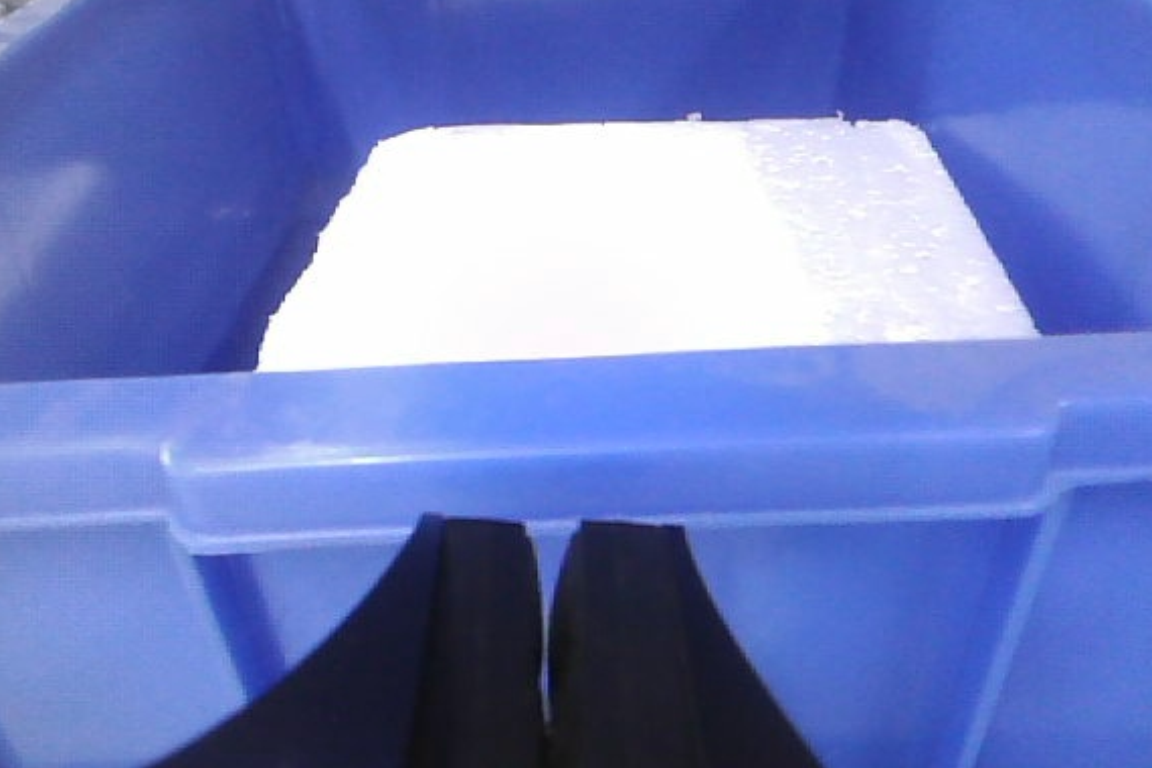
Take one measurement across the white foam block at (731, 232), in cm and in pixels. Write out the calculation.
Physical span ≈ 24.1 cm
Edge pixels: (319, 251), (973, 221)
Apparent span = √((973 - 319)² + (251 - 221)²) = 655 px
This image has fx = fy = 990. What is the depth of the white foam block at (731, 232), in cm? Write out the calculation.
Depth = focal length · physical span / apparent span = 990 · 24.1 / 655 = 36.4 cm
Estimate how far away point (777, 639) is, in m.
0.187
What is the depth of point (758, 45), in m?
0.552
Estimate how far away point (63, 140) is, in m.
0.316
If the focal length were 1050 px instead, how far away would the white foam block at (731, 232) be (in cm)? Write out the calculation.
Depth = focal length · physical span / apparent span = 1050 · 24.1 / 655 = 38.6 cm
